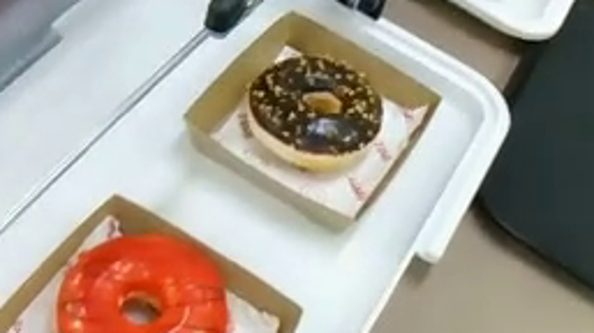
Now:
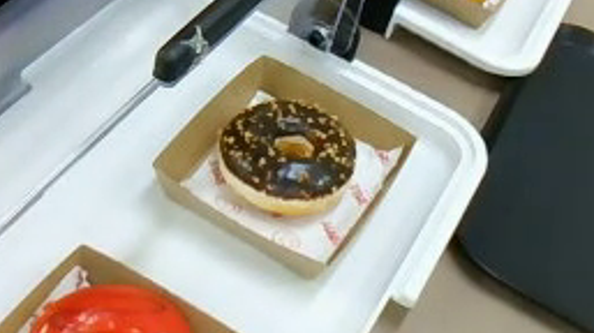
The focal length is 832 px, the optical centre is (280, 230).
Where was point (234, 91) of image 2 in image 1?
[263, 46]
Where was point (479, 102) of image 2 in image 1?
[500, 65]
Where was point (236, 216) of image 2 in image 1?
[266, 169]
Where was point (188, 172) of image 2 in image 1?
[217, 124]
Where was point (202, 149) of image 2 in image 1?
[231, 102]
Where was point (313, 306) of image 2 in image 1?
[339, 260]
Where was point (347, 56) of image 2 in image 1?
[374, 15]
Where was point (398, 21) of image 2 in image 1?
out of view
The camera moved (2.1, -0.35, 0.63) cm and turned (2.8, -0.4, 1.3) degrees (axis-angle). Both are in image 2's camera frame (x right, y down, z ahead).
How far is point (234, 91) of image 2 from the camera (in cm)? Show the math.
Same point in image 1: (263, 46)
Lens distortion: small
Without the rotation = (263, 46) rotated by (-2.8, 0.4, -1.3) degrees = (265, 89)
Parallax in x = 265 - 234 = 31 px
Pixels from centre = 265 - 280 = -15 px
Depth = (focal length * move right - pixels from centre * move ahead) / parallax = (832 * 2.1 - (-15) * 0.63) / 31 = (1747.2 - (-9.45)) / 31 = 1756.65 / 31 = 56.7 cm
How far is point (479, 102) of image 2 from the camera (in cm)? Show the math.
Same point in image 1: (500, 65)
Lens distortion: too large to triangulate
Depth by eye: about 67.7 cm
